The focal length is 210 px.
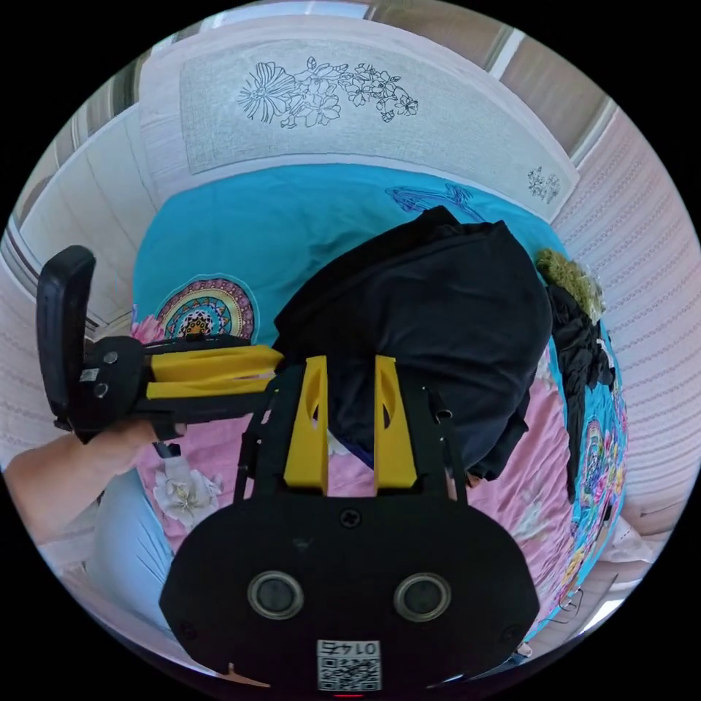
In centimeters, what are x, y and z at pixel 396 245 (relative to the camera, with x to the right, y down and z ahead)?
(5.5, -13.9, 22.7)

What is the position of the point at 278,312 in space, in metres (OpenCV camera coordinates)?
(-0.110, -0.071, 0.296)

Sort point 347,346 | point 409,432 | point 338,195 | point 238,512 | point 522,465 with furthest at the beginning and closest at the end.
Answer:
point 338,195
point 522,465
point 347,346
point 409,432
point 238,512

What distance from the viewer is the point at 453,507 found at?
0.04 m

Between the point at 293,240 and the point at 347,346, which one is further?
the point at 293,240

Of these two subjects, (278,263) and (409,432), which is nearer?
(409,432)

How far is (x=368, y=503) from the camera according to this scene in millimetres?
47

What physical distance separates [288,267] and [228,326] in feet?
0.46

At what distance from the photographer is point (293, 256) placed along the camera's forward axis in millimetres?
329

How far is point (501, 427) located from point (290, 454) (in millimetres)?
206

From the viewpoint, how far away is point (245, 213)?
33.0 centimetres

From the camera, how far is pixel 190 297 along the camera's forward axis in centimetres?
27.9

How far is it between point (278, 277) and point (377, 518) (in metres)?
0.35

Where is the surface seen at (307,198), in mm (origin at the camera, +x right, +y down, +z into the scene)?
(-98, -354, 367)

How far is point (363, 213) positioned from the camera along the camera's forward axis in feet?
1.27

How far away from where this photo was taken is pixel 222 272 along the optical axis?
11.82 inches

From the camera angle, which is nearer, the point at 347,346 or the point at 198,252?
the point at 347,346

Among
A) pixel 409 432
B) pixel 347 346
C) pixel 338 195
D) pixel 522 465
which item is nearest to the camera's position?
pixel 409 432

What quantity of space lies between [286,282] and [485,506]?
505 millimetres

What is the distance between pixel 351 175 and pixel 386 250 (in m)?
0.40

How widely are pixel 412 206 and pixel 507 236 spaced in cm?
34.6

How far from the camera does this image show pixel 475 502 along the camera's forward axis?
0.25m

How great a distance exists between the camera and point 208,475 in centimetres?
20.3
